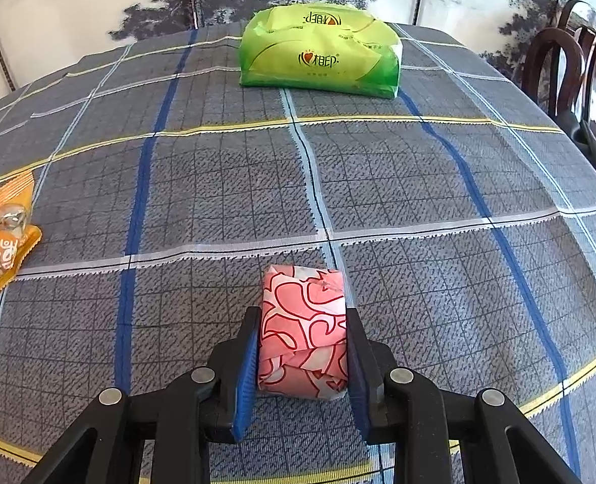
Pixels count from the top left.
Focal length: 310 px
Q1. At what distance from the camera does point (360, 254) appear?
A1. approximately 0.151 m

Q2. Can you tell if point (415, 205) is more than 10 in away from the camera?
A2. nope

